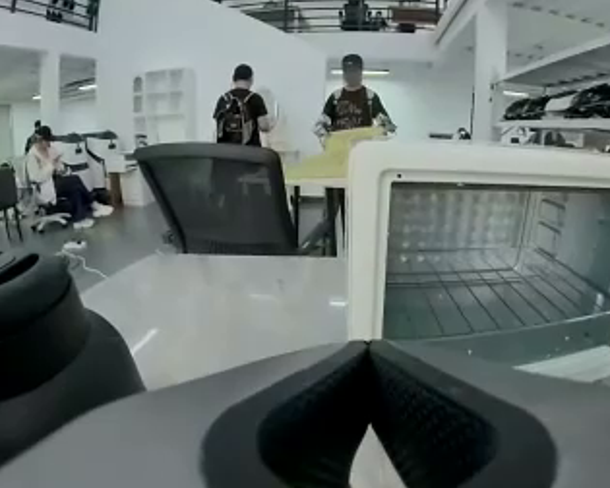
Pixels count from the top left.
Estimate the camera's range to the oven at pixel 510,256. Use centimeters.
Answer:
43.5 centimeters.
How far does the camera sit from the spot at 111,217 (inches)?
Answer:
137.1 inches.
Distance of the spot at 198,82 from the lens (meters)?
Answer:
3.595 meters.
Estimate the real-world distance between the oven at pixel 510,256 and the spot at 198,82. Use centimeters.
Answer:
425.7 centimeters.
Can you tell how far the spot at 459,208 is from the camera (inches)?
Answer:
16.6 inches.
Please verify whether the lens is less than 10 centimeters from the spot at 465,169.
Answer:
No.
